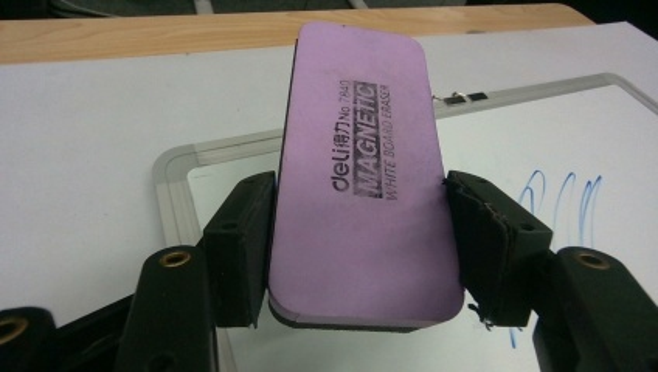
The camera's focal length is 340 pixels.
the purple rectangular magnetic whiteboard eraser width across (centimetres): 4.9
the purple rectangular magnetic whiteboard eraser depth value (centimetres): 8.6
